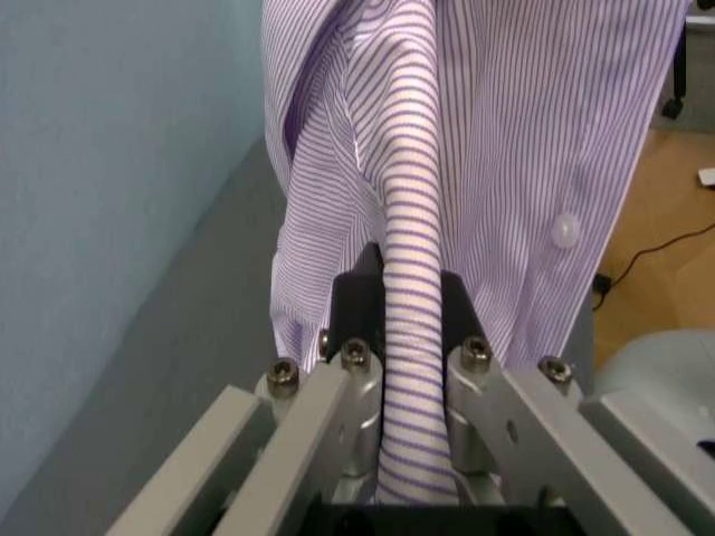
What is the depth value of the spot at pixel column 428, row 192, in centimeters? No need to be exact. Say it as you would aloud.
eleven centimetres
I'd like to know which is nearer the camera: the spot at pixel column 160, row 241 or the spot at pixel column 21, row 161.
the spot at pixel column 21, row 161
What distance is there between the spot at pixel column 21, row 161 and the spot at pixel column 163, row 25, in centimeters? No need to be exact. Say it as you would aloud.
twenty-five centimetres
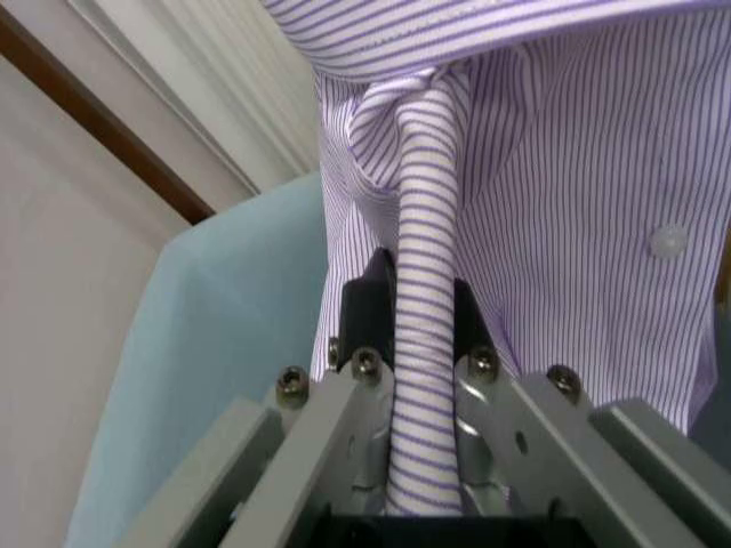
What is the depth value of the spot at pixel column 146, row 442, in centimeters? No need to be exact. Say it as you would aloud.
fifty centimetres
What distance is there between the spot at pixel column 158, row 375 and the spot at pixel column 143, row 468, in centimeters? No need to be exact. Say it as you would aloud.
eleven centimetres
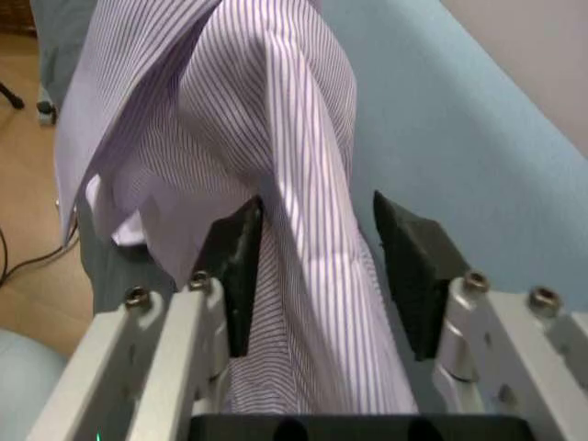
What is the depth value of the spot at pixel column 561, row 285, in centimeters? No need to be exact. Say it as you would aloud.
forty-seven centimetres
